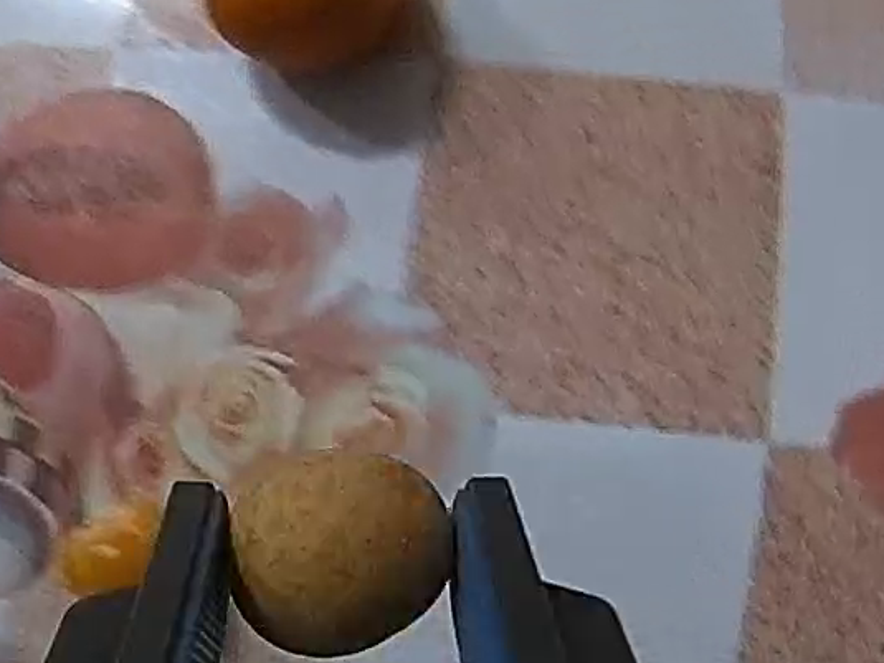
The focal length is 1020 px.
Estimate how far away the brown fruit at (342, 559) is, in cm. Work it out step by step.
Physical size ≈ 2.3 cm
Edge pixels: (342, 453), (342, 655)
Apparent size = 655 − 453 = 202 px
Depth = focal length × physical size ÷ apparent size = 1020 × 2.3 ÷ 202 = 11.6 cm
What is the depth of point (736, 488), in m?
0.158
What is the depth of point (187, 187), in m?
0.191
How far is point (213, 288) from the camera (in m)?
0.185
